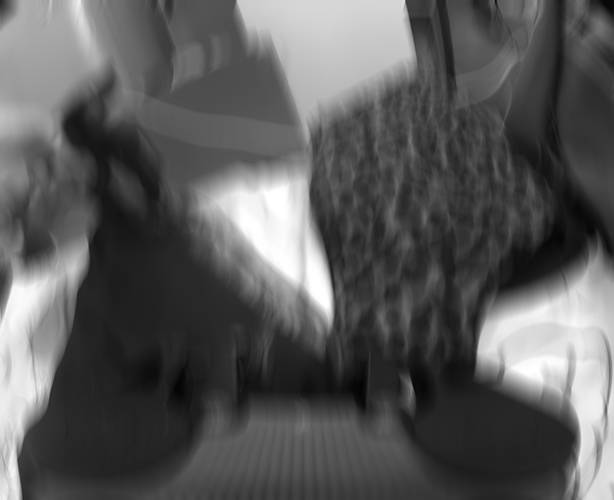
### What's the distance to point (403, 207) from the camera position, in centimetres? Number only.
19.3

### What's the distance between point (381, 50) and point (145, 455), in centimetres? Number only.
45.8

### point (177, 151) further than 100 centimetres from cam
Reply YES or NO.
NO.

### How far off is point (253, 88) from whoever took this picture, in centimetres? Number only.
34.3

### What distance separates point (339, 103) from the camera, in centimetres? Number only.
37.0

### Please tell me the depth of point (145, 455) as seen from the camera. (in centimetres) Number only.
3.7

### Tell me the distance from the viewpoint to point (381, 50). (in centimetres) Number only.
31.5

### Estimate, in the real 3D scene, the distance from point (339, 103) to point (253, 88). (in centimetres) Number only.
12.4

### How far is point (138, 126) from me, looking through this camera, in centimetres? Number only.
39.5

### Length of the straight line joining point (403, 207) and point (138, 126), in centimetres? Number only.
45.4

